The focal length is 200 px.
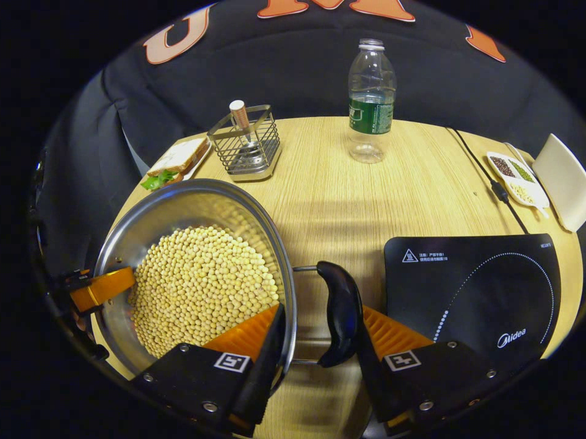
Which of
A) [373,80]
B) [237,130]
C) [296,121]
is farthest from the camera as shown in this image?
[296,121]

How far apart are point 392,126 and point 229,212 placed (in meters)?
0.348

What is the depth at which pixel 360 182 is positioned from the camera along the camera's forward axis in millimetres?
228

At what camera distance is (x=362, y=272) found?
0.528 ft

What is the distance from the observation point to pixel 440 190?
7.71 inches

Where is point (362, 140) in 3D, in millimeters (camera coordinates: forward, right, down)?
(223, 87, -118)

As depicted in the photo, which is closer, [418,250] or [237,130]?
[418,250]

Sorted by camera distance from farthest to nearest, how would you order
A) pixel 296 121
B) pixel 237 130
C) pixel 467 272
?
pixel 296 121, pixel 237 130, pixel 467 272

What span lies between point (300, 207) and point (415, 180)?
157 mm

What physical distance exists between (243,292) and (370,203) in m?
0.176

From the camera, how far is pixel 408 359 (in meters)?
0.050

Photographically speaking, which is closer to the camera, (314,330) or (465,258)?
(465,258)

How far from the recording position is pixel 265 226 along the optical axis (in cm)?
13.8

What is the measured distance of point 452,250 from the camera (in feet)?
0.370

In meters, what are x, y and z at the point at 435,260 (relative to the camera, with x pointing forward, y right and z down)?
(0.113, 0.104, 0.034)

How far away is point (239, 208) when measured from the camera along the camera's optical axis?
16.8cm

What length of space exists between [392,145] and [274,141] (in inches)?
7.48

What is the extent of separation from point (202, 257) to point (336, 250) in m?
0.151

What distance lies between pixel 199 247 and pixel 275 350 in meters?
0.168

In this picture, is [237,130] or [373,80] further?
[237,130]

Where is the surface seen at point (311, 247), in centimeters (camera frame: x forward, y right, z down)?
(18.9, 1.8, 3.1)

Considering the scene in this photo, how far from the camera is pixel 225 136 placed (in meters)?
0.204

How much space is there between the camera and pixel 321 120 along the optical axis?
360 millimetres
